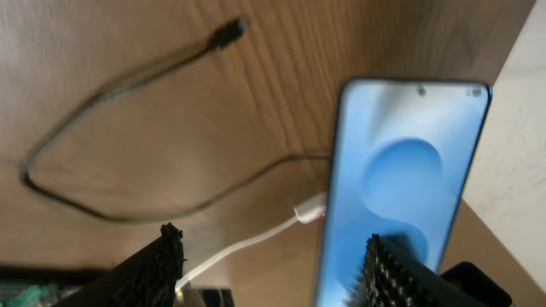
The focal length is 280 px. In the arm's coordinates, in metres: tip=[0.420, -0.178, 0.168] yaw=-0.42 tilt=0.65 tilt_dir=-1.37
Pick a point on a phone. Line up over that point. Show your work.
Phone: at (408, 129)
Where the gripper would land: (169, 6)
Error right in the image ≈ 0.081 m
Error up in the image ≈ -0.003 m
Image right, in the arm's axes = (cos(yaw), sin(yaw)) = (cos(-0.42), sin(-0.42)) = (0.913, -0.408)
Image up, in the arm's axes = (-sin(yaw), cos(yaw)) = (0.408, 0.913)
Move = error right × image right + error up × image up = 0.081 × (0.913, -0.408) + (-0.003) × (0.408, 0.913) = (0.073, -0.036) m
New position = tip + move = (0.420, -0.178) + (0.073, -0.036) = (0.493, -0.214) m
Distance to move = √(0.073² + (-0.036)²) = 0.081 m
Lined up already (within 0.02 m)? 0.081 ≥ 0.02, so no
